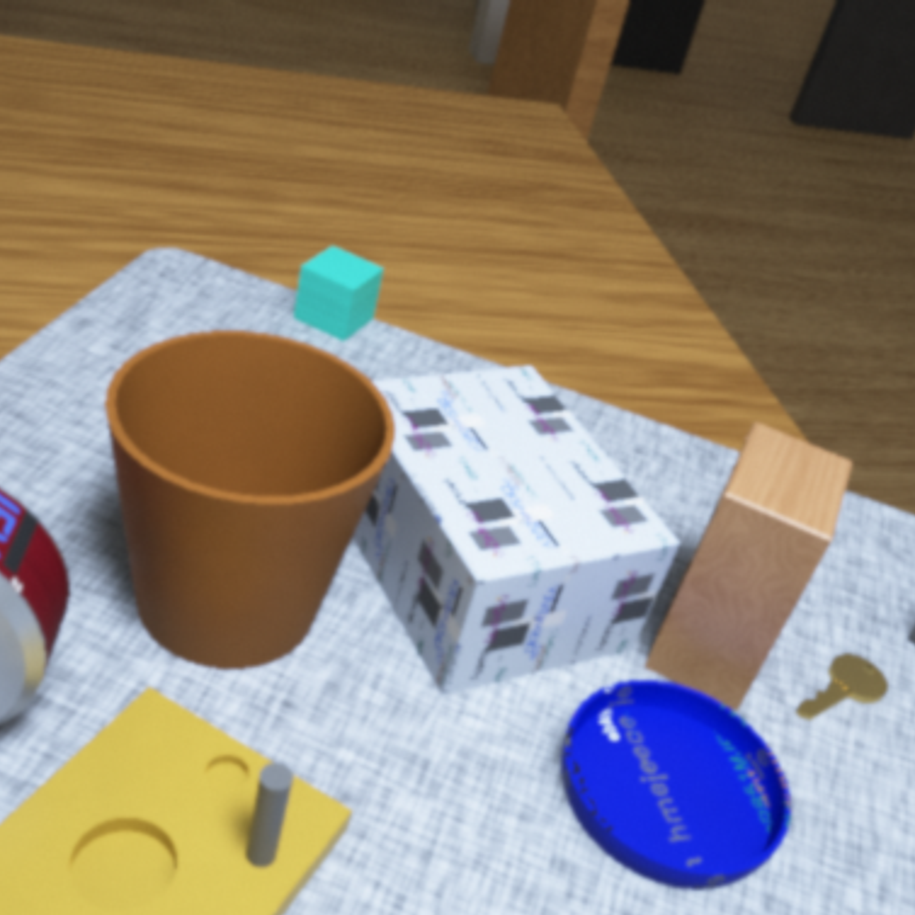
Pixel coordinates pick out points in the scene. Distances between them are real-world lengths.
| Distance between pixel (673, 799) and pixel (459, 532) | 110 mm |
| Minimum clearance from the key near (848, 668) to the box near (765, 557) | 19 mm |
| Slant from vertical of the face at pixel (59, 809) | 90 degrees |
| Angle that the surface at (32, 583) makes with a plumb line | 28 degrees |
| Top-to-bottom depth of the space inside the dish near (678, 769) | 10 mm |
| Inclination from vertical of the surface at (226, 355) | 9 degrees |
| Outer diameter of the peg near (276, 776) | 9 mm |
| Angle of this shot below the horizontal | 36 degrees |
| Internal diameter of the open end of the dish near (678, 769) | 71 mm |
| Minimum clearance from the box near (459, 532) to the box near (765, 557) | 6 mm |
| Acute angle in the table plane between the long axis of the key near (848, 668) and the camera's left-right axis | 28 degrees |
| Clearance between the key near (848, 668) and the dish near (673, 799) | 33 mm |
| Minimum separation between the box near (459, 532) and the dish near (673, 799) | 19 mm |
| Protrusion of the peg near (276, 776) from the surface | 35 mm |
